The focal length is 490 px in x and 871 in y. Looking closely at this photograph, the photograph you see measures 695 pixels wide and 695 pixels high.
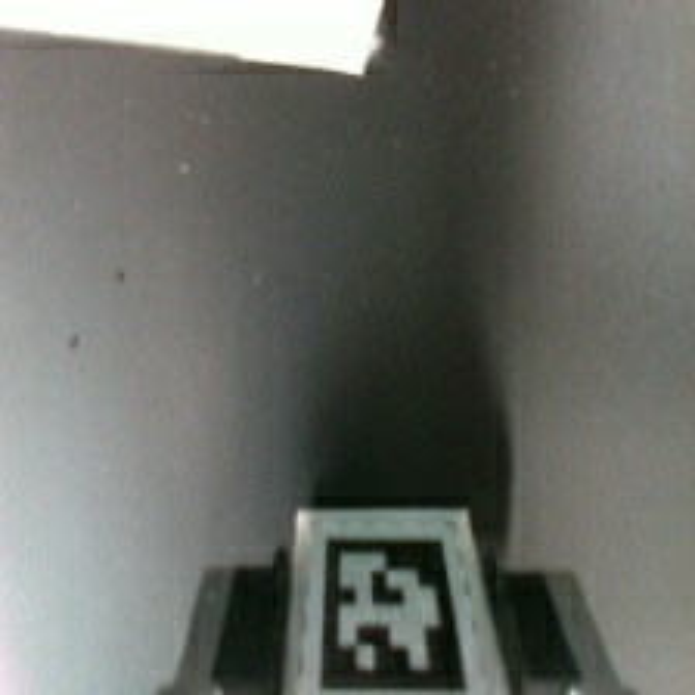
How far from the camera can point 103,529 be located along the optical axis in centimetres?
9.8

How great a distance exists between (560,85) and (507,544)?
50 millimetres

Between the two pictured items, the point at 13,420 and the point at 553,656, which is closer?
the point at 553,656

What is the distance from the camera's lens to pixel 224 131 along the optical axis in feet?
0.271

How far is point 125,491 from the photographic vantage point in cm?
9.6

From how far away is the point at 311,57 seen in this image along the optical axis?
80 mm

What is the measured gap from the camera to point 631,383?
9.1 centimetres

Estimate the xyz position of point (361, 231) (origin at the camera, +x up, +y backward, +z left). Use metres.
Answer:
(0.011, -0.086, -0.002)

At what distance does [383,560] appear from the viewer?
2.99 inches

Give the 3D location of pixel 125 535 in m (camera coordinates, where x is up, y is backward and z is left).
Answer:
(-0.022, -0.098, 0.045)

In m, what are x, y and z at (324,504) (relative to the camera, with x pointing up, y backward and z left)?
(-0.018, -0.097, 0.006)

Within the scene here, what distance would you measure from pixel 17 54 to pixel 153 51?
2.3 centimetres

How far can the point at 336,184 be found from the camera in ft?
0.276

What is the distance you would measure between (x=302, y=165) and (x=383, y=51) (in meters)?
0.017

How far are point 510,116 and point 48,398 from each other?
0.291 feet

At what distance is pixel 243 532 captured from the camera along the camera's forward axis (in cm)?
9.8

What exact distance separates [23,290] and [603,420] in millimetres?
107

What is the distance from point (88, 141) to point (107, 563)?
4.8 cm

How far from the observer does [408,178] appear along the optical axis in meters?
0.084
